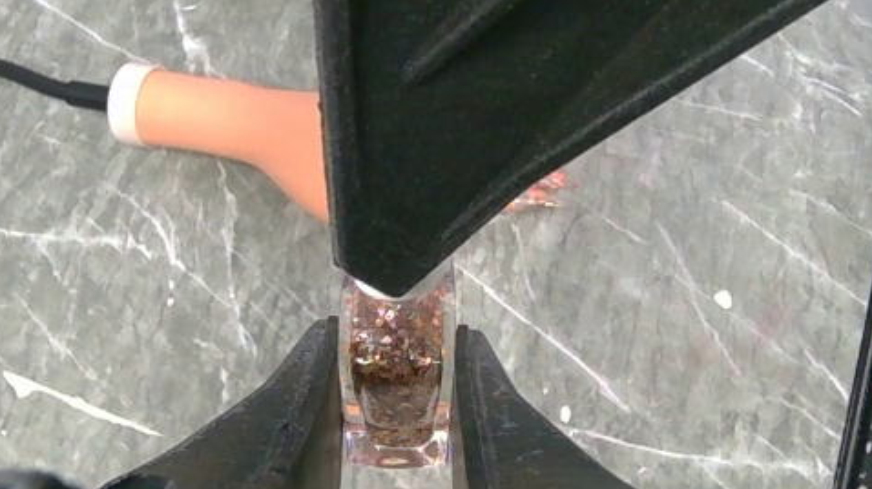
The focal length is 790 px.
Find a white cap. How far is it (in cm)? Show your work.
Pixel: (132, 73)
Opposite edges: (121, 141), (135, 62)
Size in the image = sqrt((135 - 121)^2 + (141 - 62)^2) = 80 px
Real size: about 4.6 cm
Depth = focal length * real size / size in the image = 790 * 4.6 / 80 = 45.4 cm
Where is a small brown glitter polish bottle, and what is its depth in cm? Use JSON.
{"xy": [394, 329], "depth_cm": 13.3}
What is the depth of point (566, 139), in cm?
10.6
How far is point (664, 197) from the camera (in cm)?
45.0
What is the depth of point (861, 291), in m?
0.421
